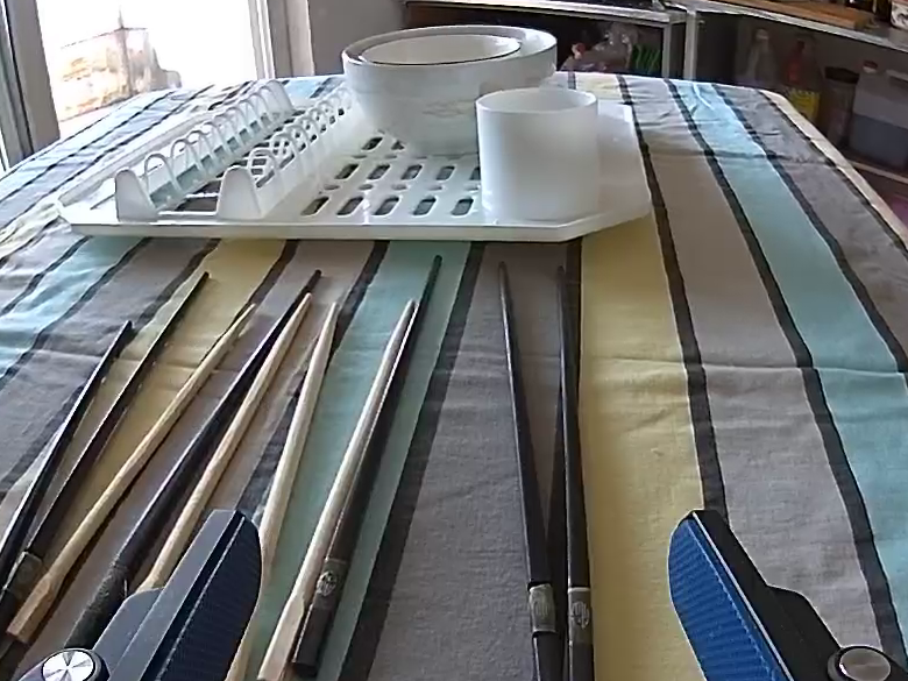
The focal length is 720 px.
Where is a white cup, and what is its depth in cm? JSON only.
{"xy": [538, 139], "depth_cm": 36.0}
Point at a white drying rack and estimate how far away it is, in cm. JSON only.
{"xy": [299, 170], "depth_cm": 46.1}
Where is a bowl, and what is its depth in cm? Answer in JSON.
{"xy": [416, 86], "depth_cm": 44.3}
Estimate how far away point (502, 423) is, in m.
0.26
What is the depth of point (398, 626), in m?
0.19
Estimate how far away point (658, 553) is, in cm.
21.0
